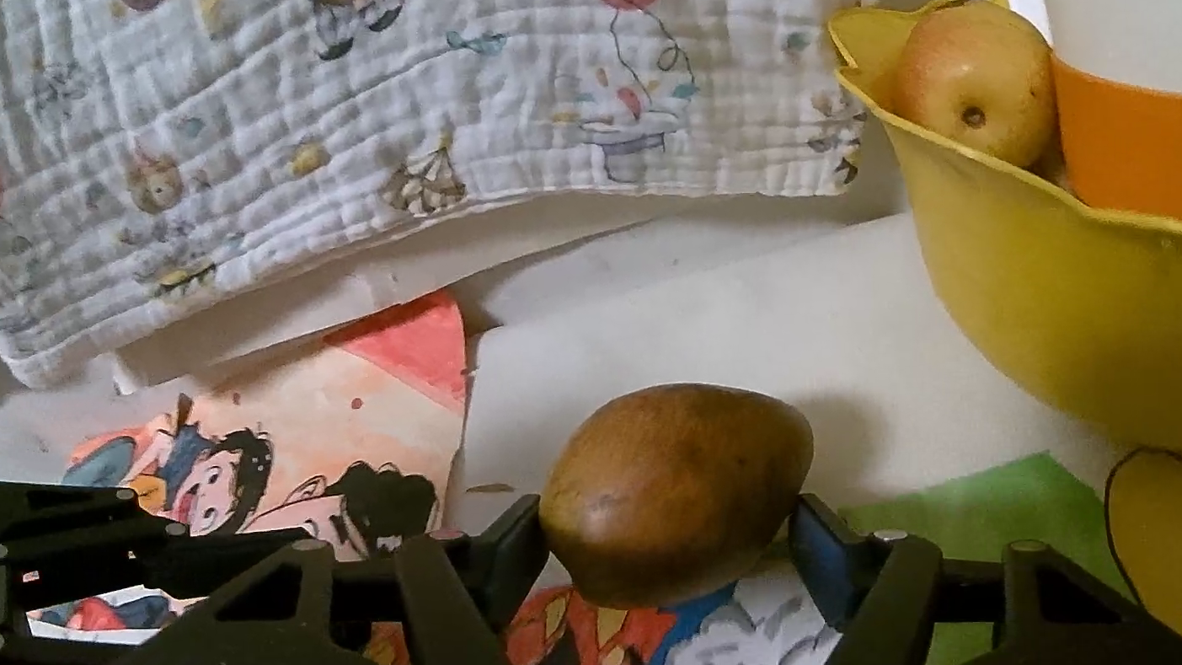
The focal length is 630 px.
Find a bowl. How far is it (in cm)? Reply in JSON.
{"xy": [1165, 332], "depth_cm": 10.4}
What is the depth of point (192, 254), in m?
0.213
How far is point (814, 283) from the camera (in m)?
0.252
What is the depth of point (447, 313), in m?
0.278
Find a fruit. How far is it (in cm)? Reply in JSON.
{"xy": [669, 491], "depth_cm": 11.9}
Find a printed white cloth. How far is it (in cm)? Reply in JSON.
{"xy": [294, 20], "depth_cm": 17.3}
